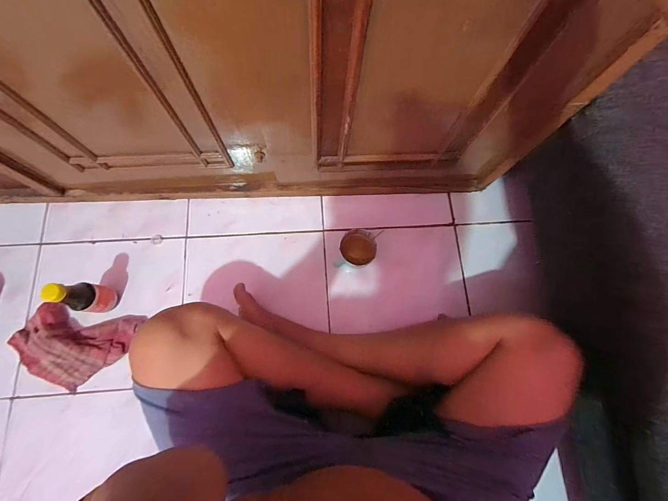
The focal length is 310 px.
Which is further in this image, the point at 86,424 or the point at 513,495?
the point at 86,424

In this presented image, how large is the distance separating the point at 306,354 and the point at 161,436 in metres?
0.229

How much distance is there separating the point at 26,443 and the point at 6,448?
3.6cm

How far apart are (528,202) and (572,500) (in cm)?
57.7

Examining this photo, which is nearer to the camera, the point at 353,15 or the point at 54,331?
the point at 353,15

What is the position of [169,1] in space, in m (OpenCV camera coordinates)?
(-0.190, -0.287, 0.356)

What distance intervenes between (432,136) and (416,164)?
9.7 centimetres

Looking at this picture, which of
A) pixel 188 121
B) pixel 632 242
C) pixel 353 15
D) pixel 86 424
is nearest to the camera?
pixel 353 15

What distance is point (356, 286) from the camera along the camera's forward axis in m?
0.673

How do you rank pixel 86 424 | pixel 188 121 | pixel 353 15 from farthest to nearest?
pixel 86 424, pixel 188 121, pixel 353 15

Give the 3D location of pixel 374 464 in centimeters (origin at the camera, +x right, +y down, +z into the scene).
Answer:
(6.1, 32.3, 46.7)

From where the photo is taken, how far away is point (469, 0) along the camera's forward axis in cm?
31.9

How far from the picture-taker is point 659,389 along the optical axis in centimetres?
35.8

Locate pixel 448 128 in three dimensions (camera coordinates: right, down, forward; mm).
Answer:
(189, -201, 509)

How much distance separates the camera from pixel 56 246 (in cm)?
69.0

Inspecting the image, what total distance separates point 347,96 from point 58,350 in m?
0.707

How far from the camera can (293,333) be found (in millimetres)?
546

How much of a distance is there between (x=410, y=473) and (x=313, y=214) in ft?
1.689

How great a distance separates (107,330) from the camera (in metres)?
0.630

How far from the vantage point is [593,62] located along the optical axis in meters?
0.393

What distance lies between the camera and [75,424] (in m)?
0.619

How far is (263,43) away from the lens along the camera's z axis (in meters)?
0.463

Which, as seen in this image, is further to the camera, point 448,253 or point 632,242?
point 448,253
